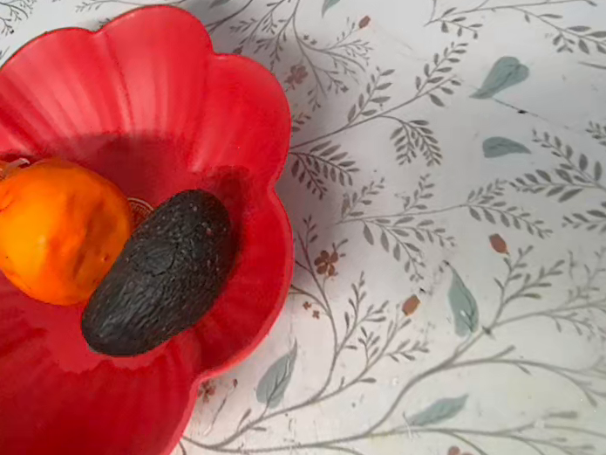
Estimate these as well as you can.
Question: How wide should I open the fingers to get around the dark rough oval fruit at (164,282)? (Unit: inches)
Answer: 2.0 in.

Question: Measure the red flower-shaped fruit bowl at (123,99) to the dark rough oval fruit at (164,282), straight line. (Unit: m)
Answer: 0.136 m.

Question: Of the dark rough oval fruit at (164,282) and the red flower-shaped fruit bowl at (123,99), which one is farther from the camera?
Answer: The red flower-shaped fruit bowl.

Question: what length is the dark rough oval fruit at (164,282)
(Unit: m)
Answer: 0.087 m.

